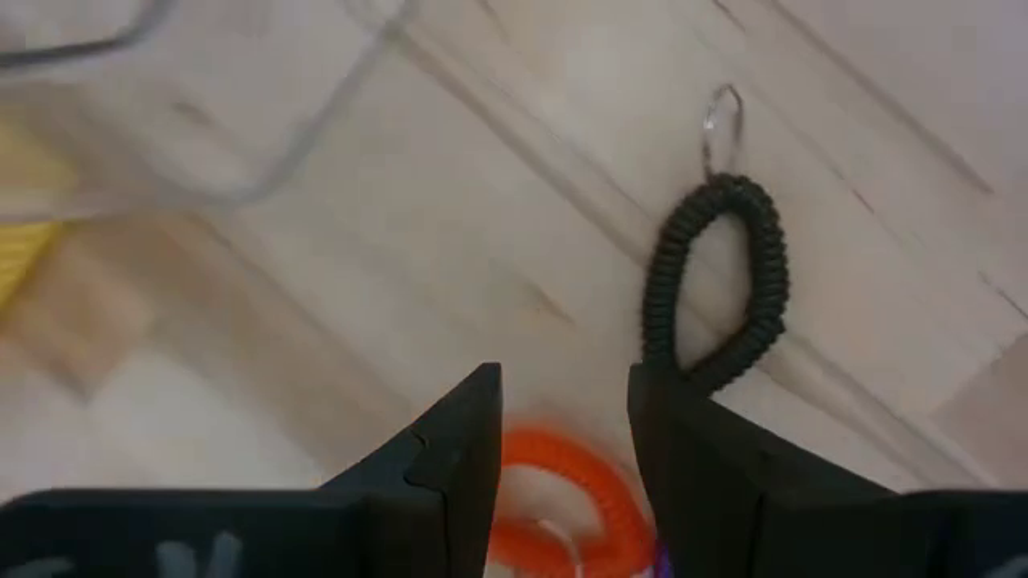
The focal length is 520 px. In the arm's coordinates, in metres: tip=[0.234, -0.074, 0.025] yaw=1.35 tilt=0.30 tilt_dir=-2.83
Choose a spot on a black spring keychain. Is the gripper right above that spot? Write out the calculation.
Black spring keychain: at (730, 195)
Going straight down, the gripper lands at: (575, 345)
Gap right in the image ≈ 0.039 m
Gap up in the image ≈ 0.042 m
Image right, in the arm's axes = (cos(yaw), sin(yaw)) = (cos(1.35), sin(1.35)) = (0.219, 0.976)
Image up, in the arm's axes = (-sin(yaw), cos(yaw)) = (-0.976, 0.219)
Move = gap right × image right + gap up × image up = 0.039 × (0.219, 0.976) + 0.042 × (-0.976, 0.219) = (-0.032, 0.047) m
Target = tip + move = (0.234, -0.074) + (-0.032, 0.047) = (0.202, -0.027) m
Length of the move = √((-0.032)² + 0.047²) = 0.057 m
Lined up (within 0.02 m)? 0.057 ≥ 0.02, so no
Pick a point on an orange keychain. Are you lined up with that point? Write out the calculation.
Orange keychain: at (526, 548)
Going straight down, the gripper lands at: (575, 345)
Gap right in the image ≈ -0.013 m
Gap up in the image ≈ -0.060 m
Image right, in the arm's axes = (cos(yaw), sin(yaw)) = (cos(1.35), sin(1.35)) = (0.219, 0.976)
Image up, in the arm's axes = (-sin(yaw), cos(yaw)) = (-0.976, 0.219)
Move = gap right × image right + gap up × image up = -0.013 × (0.219, 0.976) + (-0.060) × (-0.976, 0.219) = (0.056, -0.026) m
Target = tip + move = (0.234, -0.074) + (0.056, -0.026) = (0.290, -0.100) m
Length of the move = √(0.056² + (-0.026)²) = 0.062 m
Lined up (within 0.02 m)? 0.062 ≥ 0.02, so no
